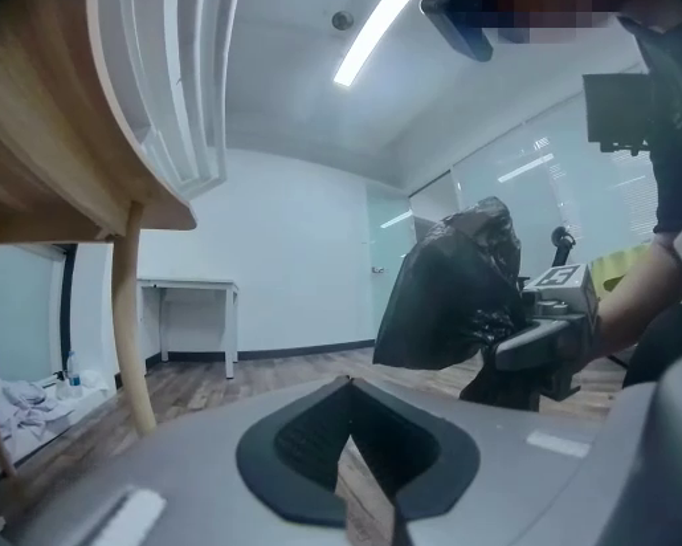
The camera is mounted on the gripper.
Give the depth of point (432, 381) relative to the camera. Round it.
Roughly 121cm.
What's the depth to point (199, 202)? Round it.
That's 198cm.
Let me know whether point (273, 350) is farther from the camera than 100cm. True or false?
True.
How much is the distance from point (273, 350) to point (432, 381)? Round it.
Just about 161cm.
